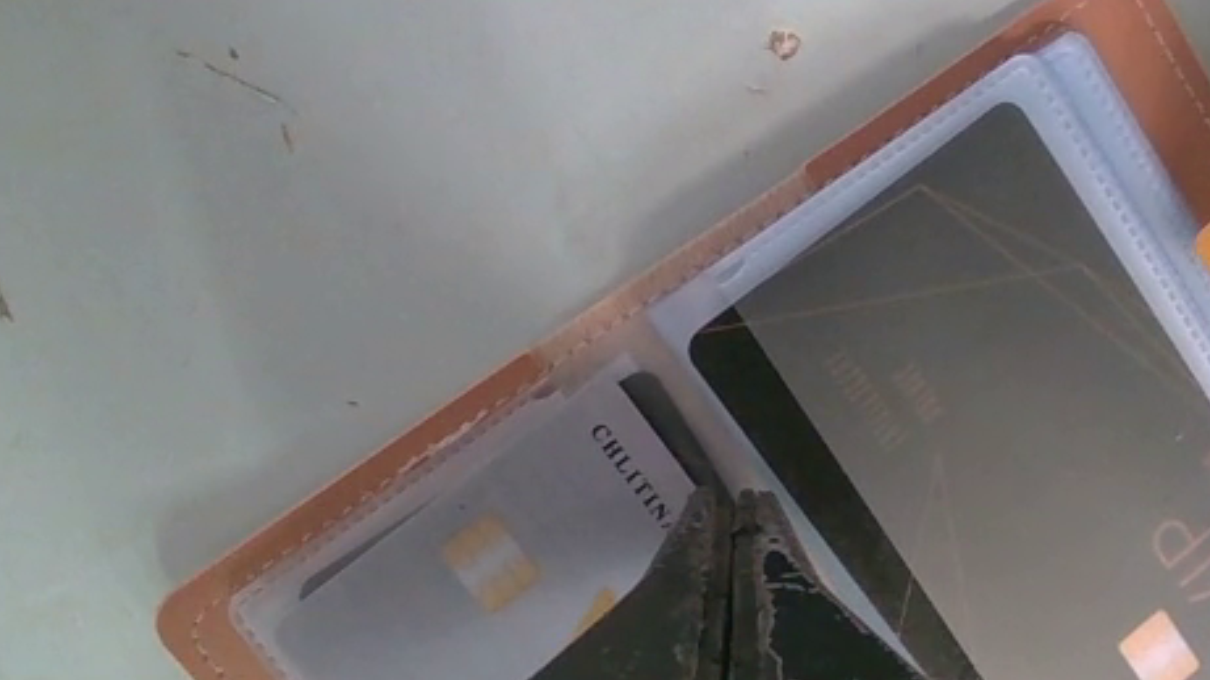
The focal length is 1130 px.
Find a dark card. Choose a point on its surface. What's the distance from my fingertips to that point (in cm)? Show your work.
Where the fingertips would meet: pixel (734, 519), depth: about 14.9 cm
Dark card: pixel (951, 382), depth: about 14.9 cm
Ahead = object depth - fingertip depth = 14.9 - 14.9 = 0.0 cm
Right of the fingertips: about 2.9 cm
Down from the fingertips: about -1.8 cm
Total distance = sqrt(ahead^2 + right^2 + down^2) = sqrt(0.0^2 + 2.9^2 + (-1.8)^2) = 3.4 cm
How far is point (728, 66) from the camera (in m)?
0.151
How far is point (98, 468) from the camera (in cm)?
14.3
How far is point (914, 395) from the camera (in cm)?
14.8
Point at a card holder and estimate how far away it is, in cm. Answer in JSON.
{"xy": [1106, 6], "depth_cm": 15.8}
